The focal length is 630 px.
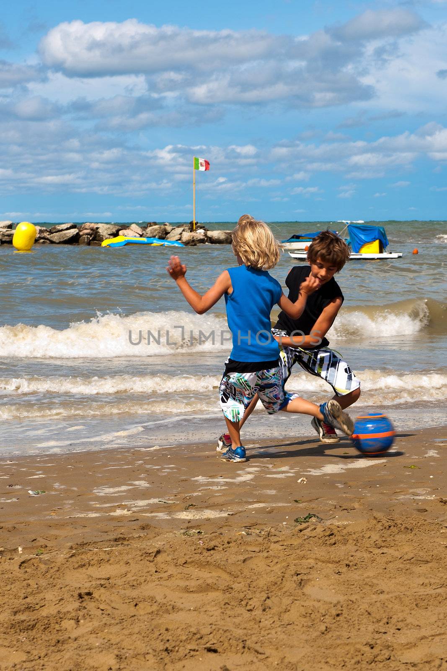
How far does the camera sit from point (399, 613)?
230cm

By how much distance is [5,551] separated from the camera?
2.98m

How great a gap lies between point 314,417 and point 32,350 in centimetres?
682

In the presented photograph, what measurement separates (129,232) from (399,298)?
98.5 ft

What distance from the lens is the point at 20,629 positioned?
2254 mm

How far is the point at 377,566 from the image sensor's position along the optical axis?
271 centimetres

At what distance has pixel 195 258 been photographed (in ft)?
99.3

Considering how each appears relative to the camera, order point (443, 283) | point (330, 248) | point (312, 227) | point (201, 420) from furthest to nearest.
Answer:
point (312, 227)
point (443, 283)
point (201, 420)
point (330, 248)

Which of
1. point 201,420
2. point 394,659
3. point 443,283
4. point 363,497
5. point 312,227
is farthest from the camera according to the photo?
point 312,227

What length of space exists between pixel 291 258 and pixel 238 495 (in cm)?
2922

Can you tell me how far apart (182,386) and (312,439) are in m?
2.64

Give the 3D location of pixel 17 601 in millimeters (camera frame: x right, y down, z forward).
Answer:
(-804, 1037, 2453)

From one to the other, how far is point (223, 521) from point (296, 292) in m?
1.90

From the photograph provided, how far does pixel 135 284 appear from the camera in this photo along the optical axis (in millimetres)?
17562

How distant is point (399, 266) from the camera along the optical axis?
26.3 m

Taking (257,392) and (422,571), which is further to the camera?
(257,392)

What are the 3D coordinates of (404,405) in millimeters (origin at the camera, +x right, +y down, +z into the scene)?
(2002, 775, 6941)

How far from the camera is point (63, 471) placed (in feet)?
14.7

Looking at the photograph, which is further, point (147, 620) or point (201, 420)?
point (201, 420)

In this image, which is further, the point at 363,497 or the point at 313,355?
the point at 313,355

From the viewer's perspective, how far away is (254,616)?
7.56ft

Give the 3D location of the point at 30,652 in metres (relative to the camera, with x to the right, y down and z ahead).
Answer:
(-0.65, 1.07, 2.12)

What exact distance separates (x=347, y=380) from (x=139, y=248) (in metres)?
30.8
